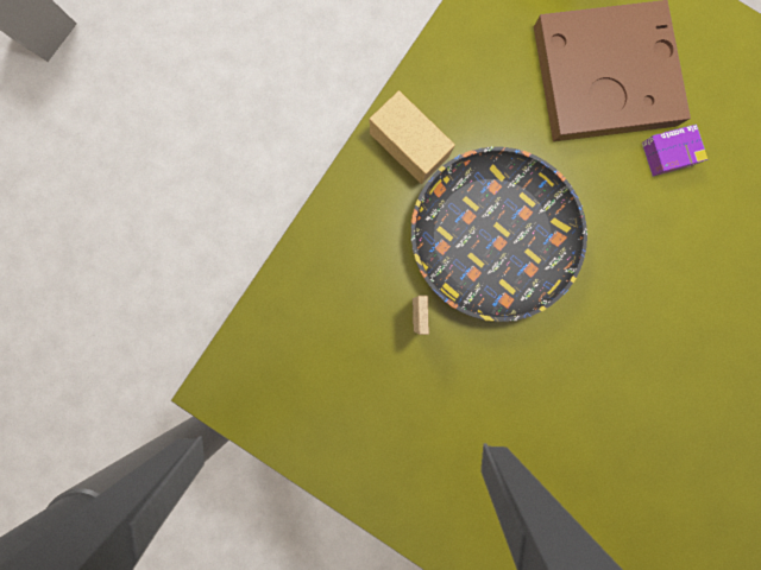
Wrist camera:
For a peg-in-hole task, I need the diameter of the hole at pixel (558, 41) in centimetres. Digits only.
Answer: 2.2
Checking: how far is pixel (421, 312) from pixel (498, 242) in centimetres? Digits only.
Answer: 15.6
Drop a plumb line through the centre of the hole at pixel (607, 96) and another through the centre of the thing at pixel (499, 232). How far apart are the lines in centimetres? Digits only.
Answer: 23.9
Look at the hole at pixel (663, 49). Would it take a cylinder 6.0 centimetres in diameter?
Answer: no
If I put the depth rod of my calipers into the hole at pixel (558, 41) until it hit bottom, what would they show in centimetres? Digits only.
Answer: 0.5
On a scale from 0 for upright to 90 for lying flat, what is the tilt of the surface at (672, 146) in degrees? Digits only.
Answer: 90
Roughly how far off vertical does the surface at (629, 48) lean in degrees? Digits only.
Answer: 90
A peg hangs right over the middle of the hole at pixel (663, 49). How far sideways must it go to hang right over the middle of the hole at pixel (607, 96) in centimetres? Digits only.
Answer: 10.2
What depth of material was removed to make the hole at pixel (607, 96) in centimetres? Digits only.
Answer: 0.4
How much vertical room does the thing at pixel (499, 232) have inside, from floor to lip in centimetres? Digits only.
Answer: 2.6
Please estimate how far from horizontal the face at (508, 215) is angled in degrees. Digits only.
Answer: 0
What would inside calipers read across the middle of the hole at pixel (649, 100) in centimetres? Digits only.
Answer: 1.5
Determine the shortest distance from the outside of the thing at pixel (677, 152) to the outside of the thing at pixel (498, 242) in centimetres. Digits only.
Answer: 12.7
